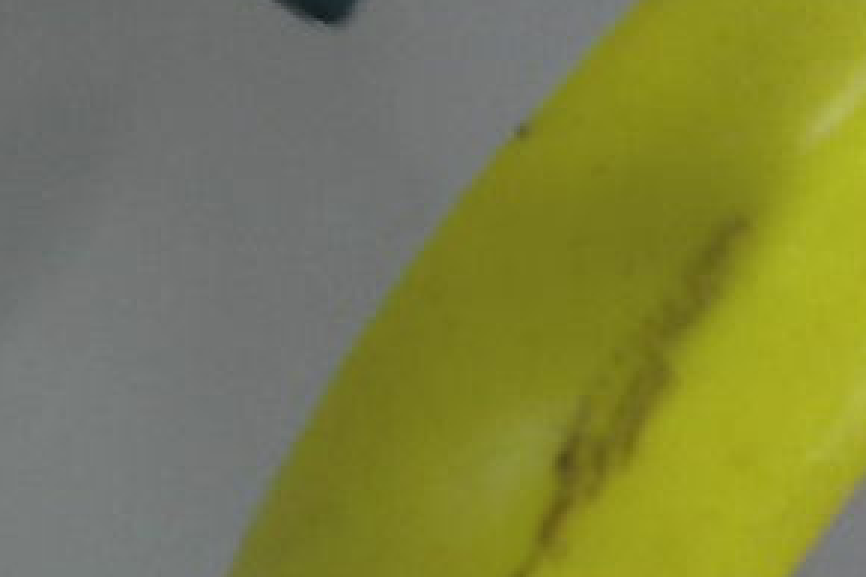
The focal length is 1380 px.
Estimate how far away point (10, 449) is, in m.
0.392
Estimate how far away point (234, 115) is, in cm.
38.4
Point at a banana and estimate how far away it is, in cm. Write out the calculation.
Position in the image: (673, 324)
Edge pixels: (405, 284), (783, 576)
Size in the image = √((783 - 405)² + (576 - 284)²) = 478 px
True size ≈ 3.7 cm
Distance = focal length · true size / size in the image = 1380 · 3.7 / 478 = 10.7 cm
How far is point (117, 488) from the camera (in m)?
0.388
